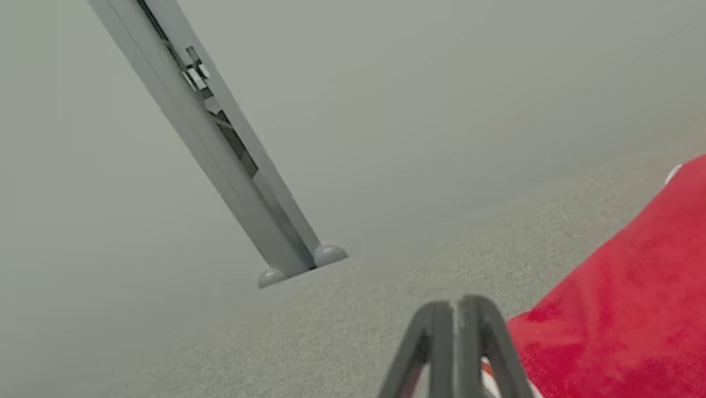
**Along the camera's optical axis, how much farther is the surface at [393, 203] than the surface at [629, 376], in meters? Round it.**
0.60 meters.

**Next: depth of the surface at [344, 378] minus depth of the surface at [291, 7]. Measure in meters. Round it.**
-0.36 meters.

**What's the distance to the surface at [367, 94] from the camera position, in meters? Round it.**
0.76 meters.

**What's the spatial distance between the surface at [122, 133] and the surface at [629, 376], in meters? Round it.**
0.71 meters.

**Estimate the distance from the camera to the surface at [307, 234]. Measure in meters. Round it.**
0.84 meters.

